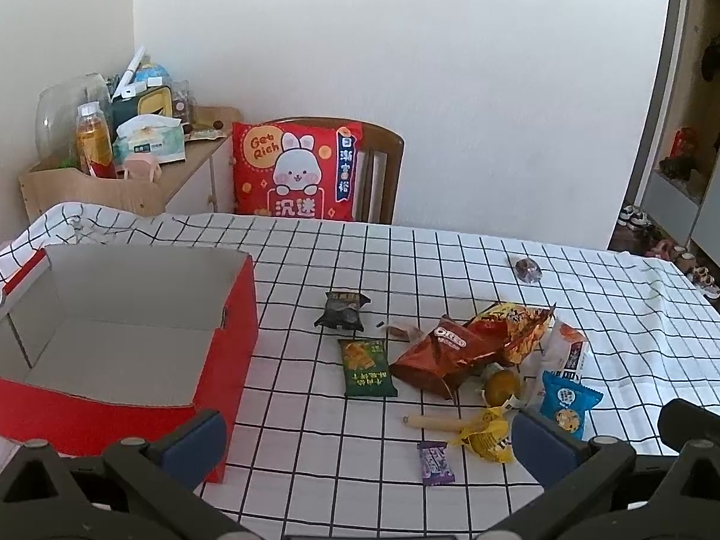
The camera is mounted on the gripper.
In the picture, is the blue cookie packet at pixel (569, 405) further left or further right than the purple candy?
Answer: right
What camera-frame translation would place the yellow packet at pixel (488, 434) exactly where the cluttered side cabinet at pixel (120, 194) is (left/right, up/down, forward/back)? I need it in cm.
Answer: left 55.7 centimeters, up 31.6 centimeters and forward 32.1 centimeters
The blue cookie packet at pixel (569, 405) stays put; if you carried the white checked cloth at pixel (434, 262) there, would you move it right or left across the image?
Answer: right
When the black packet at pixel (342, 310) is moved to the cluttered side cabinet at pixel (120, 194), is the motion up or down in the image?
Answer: up
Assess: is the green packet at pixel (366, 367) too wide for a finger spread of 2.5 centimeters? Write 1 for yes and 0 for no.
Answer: 1
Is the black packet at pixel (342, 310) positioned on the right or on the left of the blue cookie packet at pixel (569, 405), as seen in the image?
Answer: left
